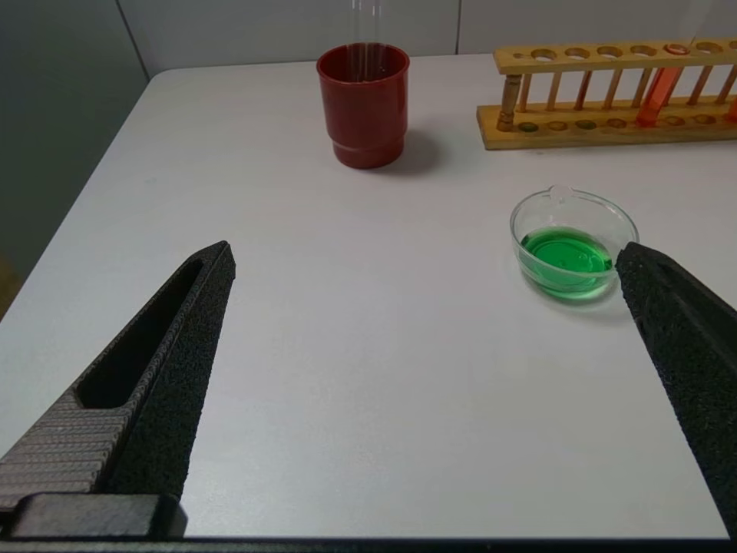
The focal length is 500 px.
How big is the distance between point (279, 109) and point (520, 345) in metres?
0.380

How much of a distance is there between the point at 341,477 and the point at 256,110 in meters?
0.421

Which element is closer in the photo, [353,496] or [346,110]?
[353,496]

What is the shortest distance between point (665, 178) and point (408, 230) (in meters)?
0.247

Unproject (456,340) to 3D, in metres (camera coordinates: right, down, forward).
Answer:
(0.061, 0.044, 0.340)

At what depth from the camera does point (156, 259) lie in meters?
0.410

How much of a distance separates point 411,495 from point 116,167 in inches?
16.65

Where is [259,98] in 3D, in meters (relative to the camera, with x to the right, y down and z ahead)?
(-0.125, -0.205, 0.573)

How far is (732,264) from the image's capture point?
0.368 m

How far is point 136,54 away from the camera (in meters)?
0.644

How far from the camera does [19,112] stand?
0.716 m

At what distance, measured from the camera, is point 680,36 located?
61.8 cm

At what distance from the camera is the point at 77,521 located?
0.062 meters

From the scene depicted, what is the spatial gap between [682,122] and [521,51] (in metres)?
0.189

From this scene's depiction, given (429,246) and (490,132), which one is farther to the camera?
(490,132)

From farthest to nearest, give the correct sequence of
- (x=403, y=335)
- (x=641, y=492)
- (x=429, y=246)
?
(x=429, y=246) > (x=403, y=335) > (x=641, y=492)

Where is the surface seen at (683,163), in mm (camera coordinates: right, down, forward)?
(299, -107, 455)

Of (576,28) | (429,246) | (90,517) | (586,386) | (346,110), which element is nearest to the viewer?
(90,517)

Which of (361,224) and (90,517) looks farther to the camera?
(361,224)

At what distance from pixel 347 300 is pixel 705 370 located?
292 millimetres

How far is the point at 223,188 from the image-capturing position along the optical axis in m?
0.466

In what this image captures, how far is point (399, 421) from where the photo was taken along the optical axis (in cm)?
30.3

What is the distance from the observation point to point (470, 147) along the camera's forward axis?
491 mm
